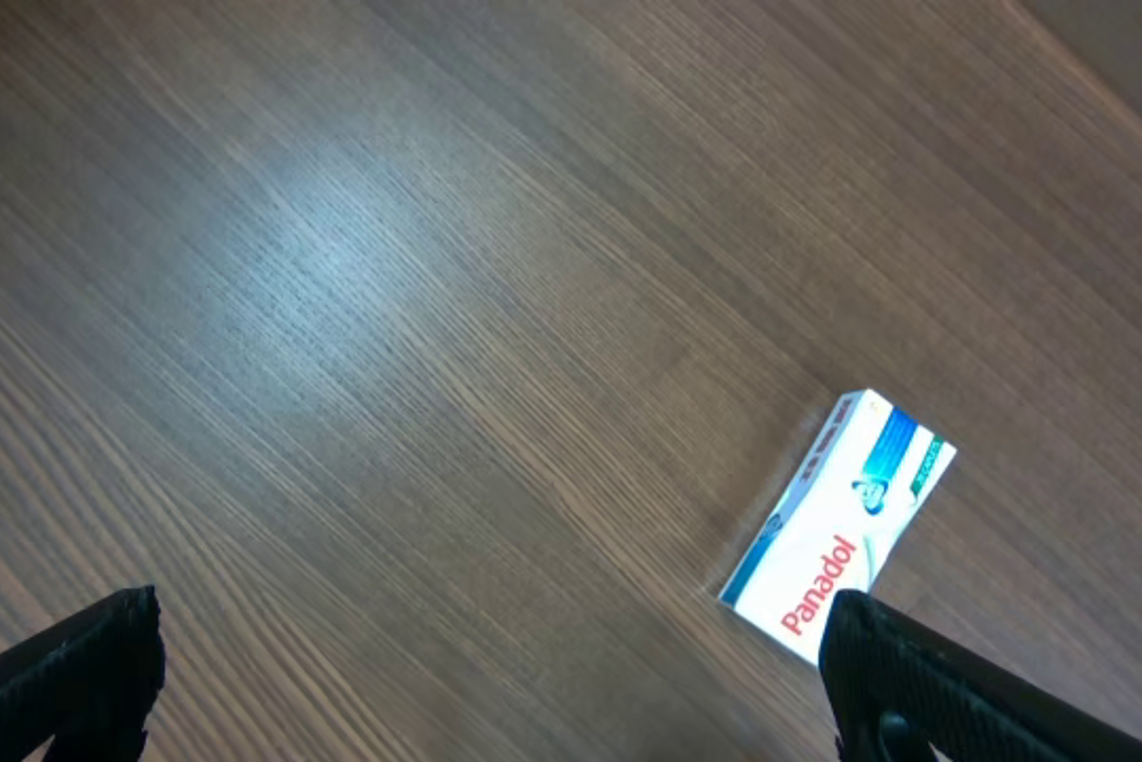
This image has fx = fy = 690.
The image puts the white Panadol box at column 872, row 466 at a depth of 30.9 cm.
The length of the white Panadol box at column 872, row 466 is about 11.8 cm.
